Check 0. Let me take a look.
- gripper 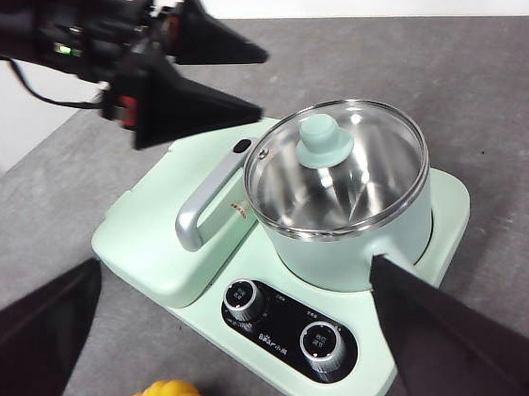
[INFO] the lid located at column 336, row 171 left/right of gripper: right
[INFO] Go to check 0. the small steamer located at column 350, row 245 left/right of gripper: right
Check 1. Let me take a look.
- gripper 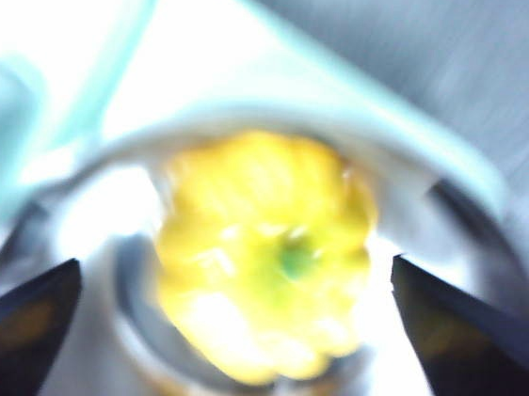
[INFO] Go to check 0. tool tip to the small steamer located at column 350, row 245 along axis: 177 mm
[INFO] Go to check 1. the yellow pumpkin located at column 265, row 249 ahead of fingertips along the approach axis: 17 mm
